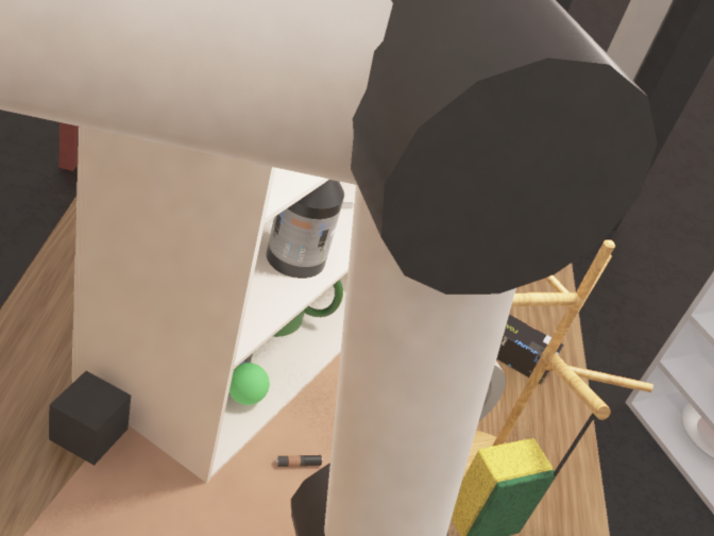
The battery seen at (299, 461) has a depth from the camera of 819 millimeters.
The ball seen at (249, 384) has a depth from the camera of 833 millimeters.
The bottle seen at (306, 232) has a depth from the camera of 754 millimeters.
The sponge seen at (502, 489) has a depth from the camera of 685 millimeters.
The surface at (628, 126) has a depth from the camera of 285 millimeters.
The surface at (354, 236) has a depth from the camera of 371 millimeters.
